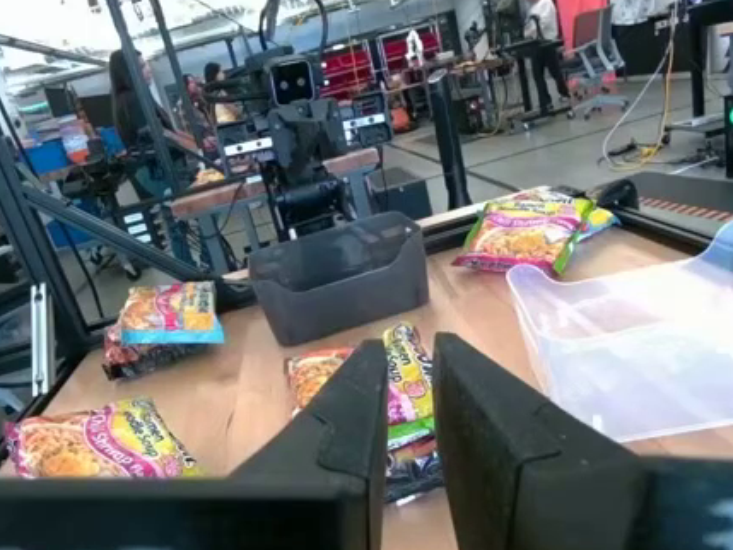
The front-to-back separation from the surface at (40, 43) back to the surface at (639, 123) is 621 mm.
Going straight from the surface at (551, 265) to the surface at (592, 533) covers 572 mm.
As far as I can tell, the surface at (551, 265) is 592 mm from the camera.
The nearer to the camera, of the surface at (592, 533) and the surface at (491, 219), is the surface at (592, 533).
Looking at the surface at (29, 385) and the surface at (43, 43), the one further back is the surface at (43, 43).
The surface at (40, 43) and the surface at (29, 385) are 4254 mm apart.
